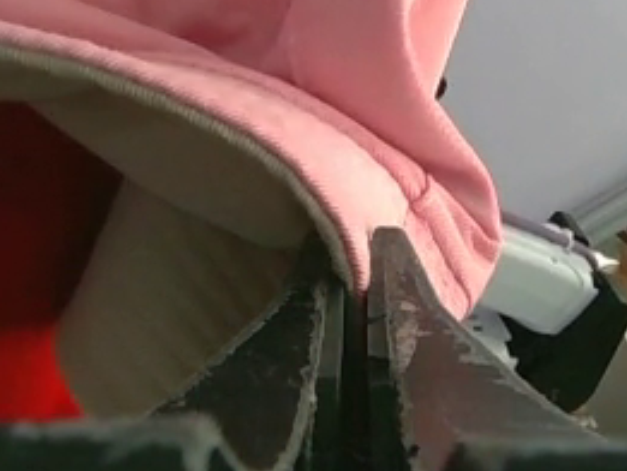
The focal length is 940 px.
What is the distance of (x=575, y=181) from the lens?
989 millimetres

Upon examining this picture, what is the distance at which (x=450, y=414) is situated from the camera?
0.255 feet

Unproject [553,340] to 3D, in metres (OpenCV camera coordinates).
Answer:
(0.159, 0.068, 0.623)

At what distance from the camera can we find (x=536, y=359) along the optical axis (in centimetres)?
62.7

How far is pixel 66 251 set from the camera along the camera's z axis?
0.634ft

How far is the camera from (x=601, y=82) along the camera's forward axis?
3.061ft

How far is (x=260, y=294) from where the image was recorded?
16.2cm

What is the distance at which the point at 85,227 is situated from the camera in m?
0.194

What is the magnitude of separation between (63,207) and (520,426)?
0.449ft

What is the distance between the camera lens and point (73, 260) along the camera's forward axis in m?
0.194

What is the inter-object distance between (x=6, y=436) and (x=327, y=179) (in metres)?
0.093

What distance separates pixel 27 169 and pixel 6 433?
0.163m

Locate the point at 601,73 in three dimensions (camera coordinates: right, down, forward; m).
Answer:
(0.294, -0.165, 0.926)

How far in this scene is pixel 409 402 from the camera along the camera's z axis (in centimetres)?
8.1

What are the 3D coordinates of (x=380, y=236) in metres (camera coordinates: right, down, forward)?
(0.010, 0.000, 0.133)
